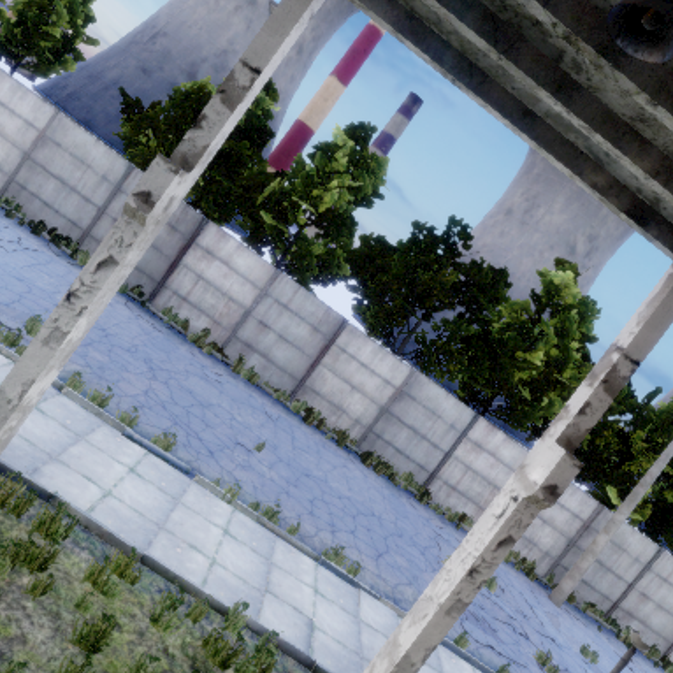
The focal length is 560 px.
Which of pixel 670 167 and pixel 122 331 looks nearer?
pixel 670 167

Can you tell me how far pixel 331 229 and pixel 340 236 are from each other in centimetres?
47

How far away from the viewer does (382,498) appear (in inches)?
707

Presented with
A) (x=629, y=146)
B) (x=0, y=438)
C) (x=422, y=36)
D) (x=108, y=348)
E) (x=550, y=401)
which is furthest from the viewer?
(x=550, y=401)

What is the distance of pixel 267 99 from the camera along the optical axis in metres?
32.5

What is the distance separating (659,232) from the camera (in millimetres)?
6908

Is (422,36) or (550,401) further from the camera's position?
(550,401)

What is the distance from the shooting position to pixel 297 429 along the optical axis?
61.4 feet

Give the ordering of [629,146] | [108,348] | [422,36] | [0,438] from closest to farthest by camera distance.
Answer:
[629,146], [422,36], [0,438], [108,348]

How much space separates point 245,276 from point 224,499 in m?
10.4

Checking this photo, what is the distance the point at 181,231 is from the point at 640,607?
22.6 m

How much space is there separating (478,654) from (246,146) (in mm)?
18477

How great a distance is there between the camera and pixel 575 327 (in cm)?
2247

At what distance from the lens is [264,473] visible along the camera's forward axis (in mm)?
13821

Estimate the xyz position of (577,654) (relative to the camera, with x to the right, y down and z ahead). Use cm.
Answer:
(721, 945, 1661)

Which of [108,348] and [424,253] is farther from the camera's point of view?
[424,253]

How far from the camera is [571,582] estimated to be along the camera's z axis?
773 inches

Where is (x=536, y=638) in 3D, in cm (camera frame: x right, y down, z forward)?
(560, 837, 1554)

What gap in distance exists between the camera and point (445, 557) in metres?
16.6

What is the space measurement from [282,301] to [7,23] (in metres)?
25.2

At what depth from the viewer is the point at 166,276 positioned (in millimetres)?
20080

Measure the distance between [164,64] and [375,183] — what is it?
70144 millimetres

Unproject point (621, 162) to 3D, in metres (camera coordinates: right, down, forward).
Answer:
(3.13, -1.91, 5.93)
